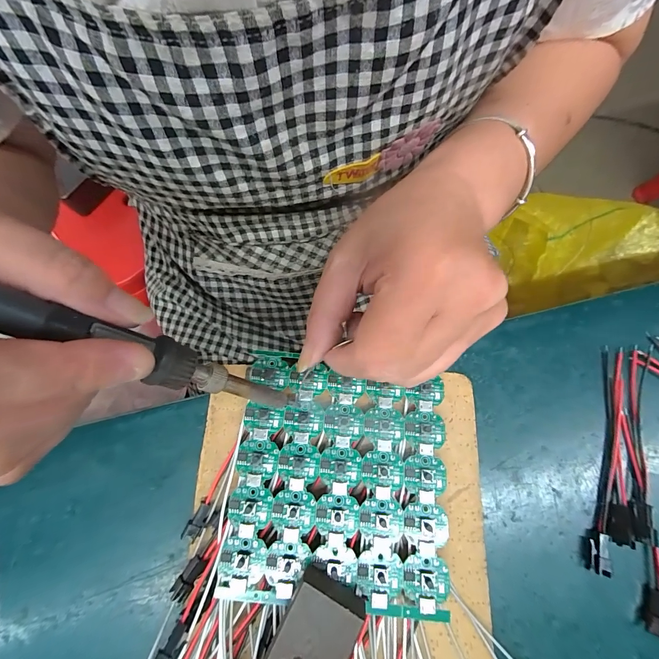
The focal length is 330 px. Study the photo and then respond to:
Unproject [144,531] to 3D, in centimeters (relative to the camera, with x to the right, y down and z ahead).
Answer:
(-10.1, 11.0, 17.8)

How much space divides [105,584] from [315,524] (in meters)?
0.118

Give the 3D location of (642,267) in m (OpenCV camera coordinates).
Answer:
(0.518, -0.103, 0.540)

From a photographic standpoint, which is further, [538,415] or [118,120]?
[538,415]

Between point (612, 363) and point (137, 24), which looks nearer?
point (137, 24)

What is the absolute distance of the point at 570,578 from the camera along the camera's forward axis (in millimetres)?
165

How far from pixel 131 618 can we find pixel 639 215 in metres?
0.744

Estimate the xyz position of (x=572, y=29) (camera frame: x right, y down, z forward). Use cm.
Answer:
(14.8, -18.4, 19.9)

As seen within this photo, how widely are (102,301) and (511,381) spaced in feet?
0.675

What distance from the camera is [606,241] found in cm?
50.1

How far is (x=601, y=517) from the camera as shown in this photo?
17.0 centimetres

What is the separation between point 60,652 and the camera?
0.164m

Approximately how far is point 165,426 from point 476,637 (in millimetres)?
194

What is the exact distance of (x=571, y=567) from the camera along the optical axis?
0.167 meters

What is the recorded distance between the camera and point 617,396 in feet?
0.611

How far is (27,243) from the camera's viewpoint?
0.101 meters

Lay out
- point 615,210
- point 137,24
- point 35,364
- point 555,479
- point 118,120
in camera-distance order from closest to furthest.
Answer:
1. point 35,364
2. point 137,24
3. point 118,120
4. point 555,479
5. point 615,210

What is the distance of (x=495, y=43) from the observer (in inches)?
6.16

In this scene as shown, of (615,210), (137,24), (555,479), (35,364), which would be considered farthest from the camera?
(615,210)

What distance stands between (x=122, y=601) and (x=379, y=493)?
14.4 centimetres

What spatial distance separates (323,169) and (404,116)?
5.0 centimetres

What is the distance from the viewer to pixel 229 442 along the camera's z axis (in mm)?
186

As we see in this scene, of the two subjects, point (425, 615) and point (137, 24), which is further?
point (425, 615)
